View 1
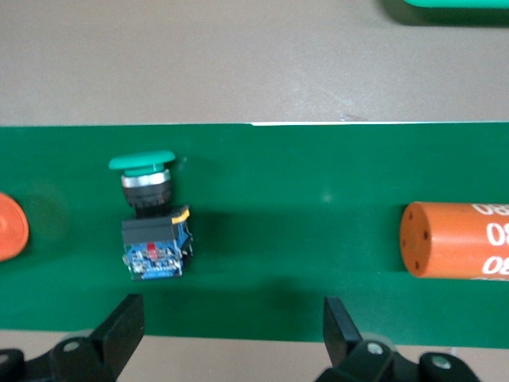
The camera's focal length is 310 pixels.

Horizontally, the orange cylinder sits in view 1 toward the right.
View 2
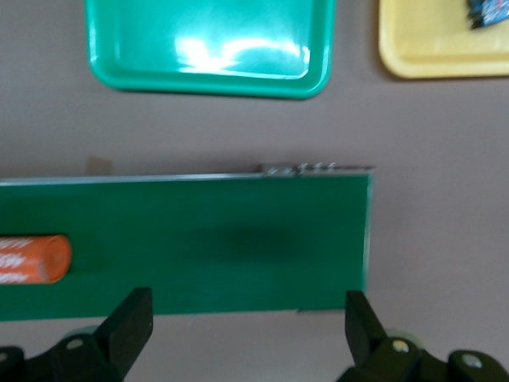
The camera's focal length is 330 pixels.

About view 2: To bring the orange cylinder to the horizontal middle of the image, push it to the right.
